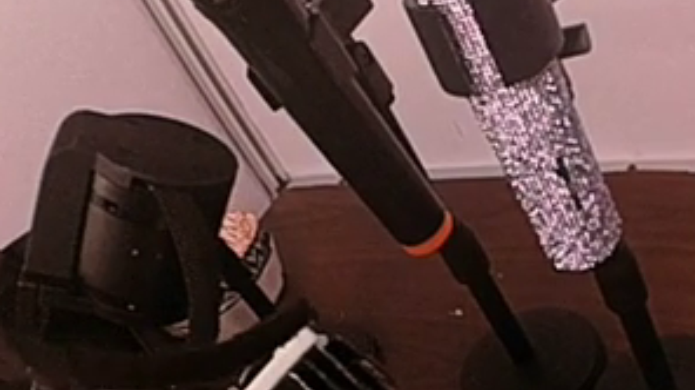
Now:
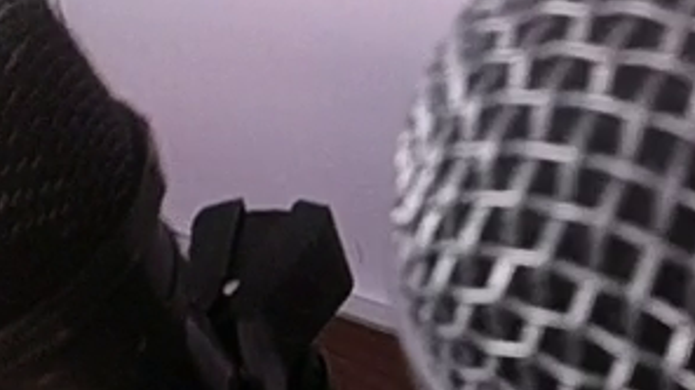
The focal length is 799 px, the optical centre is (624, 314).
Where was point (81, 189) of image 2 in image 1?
out of view
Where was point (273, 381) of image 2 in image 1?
[329, 25]
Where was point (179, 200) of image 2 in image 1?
hidden
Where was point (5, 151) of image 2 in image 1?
out of view
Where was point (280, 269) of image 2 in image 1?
out of view
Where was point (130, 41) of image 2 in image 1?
hidden
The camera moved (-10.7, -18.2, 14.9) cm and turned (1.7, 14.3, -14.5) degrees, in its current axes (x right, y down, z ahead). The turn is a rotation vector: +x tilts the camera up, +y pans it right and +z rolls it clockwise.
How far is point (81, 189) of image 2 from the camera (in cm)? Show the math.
Same point in image 1: out of view, so can't triangulate
Depth ≈ 8.1 cm
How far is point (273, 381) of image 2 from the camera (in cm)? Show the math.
Same point in image 1: (329, 25)
Lens distortion: too large to triangulate
Depth ≈ 15.8 cm
